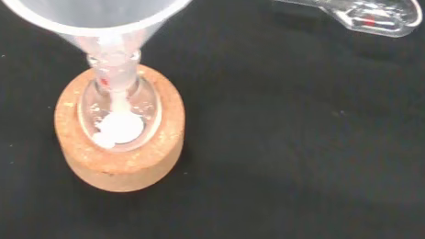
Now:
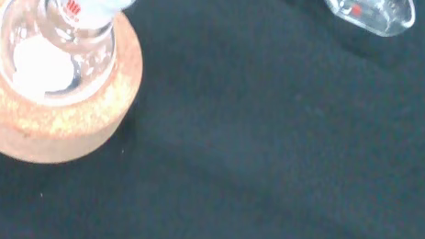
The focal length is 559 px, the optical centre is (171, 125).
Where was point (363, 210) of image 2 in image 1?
[390, 186]
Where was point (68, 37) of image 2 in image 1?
[123, 105]
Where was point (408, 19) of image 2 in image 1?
[416, 19]
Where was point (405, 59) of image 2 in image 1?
[421, 52]
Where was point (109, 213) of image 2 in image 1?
[180, 219]
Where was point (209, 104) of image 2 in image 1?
[247, 126]
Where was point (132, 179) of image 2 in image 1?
[194, 193]
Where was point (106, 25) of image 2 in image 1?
[146, 92]
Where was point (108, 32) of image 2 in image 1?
[151, 95]
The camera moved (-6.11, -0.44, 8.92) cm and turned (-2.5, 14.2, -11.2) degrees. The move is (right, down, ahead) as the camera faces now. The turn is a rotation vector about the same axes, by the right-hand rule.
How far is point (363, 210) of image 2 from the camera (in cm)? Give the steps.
Match in image 1: (390, 186)
Lens distortion: small
Without the rotation = (390, 186) rotated by (2.5, -14.2, 11.2) degrees = (229, 184)
Disparity in x = 229 - 363 = -134 px
Pixels from centre = 229 - 171 = 58 px
Depth = (focal length * move right - pixels from centre * move ahead) / disparity = (559 * (-6.11) - 58 * 8.92) / (-134) = (-3415.49 - 517.36) / (-134) = -3932.85 / (-134) = 29.3 cm
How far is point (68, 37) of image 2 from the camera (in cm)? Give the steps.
Match in image 1: (123, 105)
Lens distortion: small
Without the rotation = (123, 105) rotated by (2.5, -14.2, 11.2) degrees = (-14, 55)
Disparity in x = -14 - 68 = -82 px
Pixels from centre = -14 - 171 = -185 px
Depth = (focal length * move right - pixels from centre * move ahead) / disparity = (559 * (-6.11) - (-185) * 8.92) / (-82) = (-3415.49 - (-1650.2)) / (-82) = -1765.29 / (-82) = 21.5 cm
